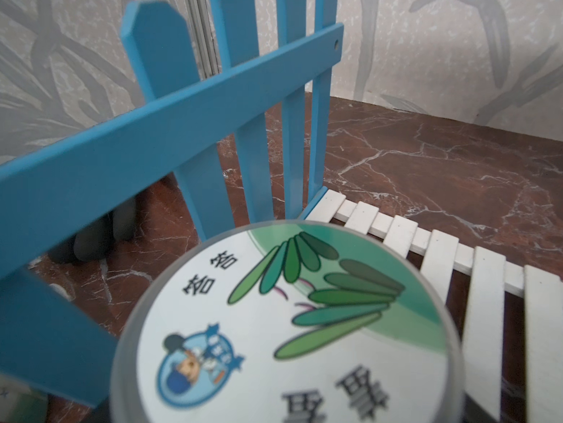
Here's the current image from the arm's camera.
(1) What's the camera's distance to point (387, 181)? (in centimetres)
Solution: 27.9
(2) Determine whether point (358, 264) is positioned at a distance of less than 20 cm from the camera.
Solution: yes
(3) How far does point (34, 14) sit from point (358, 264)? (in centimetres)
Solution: 57.9
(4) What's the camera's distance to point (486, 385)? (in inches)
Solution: 5.0
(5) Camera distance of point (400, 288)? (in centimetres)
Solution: 6.9
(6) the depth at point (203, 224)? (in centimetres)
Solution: 11.8
